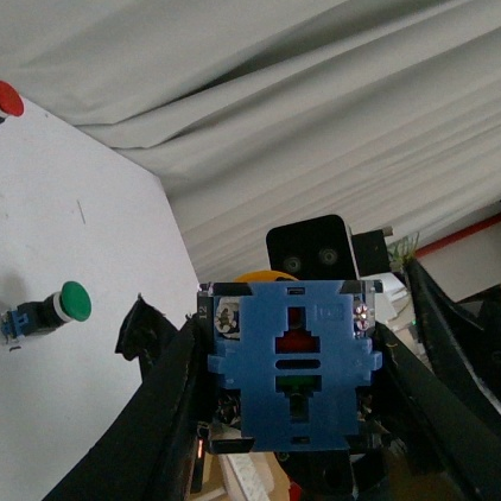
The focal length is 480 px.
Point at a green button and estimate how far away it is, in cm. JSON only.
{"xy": [75, 299], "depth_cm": 41.6}
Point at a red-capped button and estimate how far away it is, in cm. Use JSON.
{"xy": [6, 97], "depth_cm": 45.5}
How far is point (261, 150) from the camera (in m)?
0.979
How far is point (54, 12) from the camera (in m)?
0.496
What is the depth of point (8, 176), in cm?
52.2
